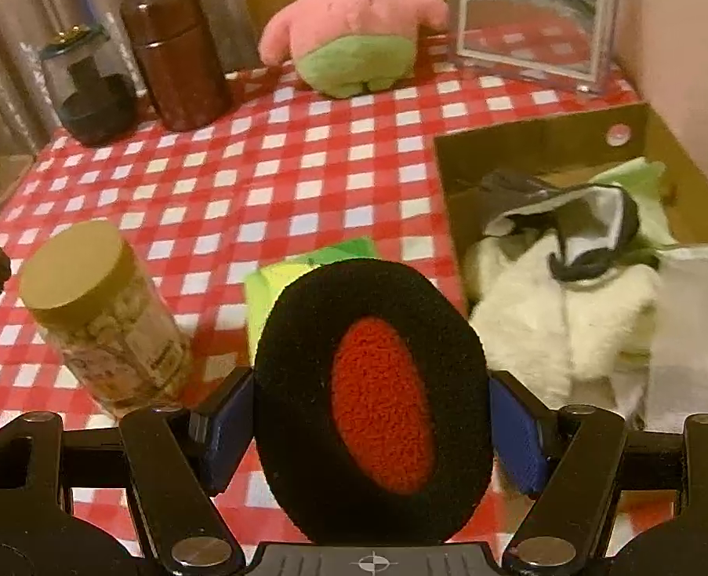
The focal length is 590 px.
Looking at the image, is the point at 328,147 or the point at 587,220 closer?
the point at 587,220

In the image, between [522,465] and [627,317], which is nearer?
[522,465]

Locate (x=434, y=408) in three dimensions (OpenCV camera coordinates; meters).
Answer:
(0.021, 0.031, 0.149)

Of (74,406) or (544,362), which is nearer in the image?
(544,362)

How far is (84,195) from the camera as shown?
715 mm

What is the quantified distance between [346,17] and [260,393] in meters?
0.60

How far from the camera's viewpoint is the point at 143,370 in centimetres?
42.8

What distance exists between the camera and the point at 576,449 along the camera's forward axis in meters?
0.09

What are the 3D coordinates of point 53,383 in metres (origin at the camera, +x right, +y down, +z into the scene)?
(-0.284, 0.094, 0.500)

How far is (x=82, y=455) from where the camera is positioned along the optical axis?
93 millimetres

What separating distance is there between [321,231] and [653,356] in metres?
0.33

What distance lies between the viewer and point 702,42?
41.4 cm

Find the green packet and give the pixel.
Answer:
(292, 269)

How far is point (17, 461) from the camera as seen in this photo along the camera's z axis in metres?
0.08

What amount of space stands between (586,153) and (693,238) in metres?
0.14

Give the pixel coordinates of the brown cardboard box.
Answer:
(539,147)

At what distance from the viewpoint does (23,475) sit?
8.4cm

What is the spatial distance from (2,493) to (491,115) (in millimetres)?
638

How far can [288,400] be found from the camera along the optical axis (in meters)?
0.15
